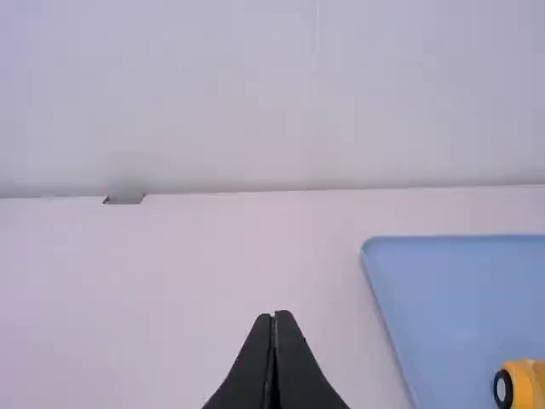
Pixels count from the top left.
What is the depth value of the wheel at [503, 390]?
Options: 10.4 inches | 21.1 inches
10.4 inches
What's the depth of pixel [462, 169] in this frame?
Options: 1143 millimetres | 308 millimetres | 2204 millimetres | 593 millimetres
593 millimetres
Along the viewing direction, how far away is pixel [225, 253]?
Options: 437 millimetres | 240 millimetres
437 millimetres
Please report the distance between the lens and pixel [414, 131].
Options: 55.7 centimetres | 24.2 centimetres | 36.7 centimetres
55.7 centimetres
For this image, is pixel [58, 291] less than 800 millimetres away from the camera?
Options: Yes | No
Yes
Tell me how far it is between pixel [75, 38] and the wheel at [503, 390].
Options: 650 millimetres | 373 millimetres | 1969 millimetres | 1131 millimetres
650 millimetres
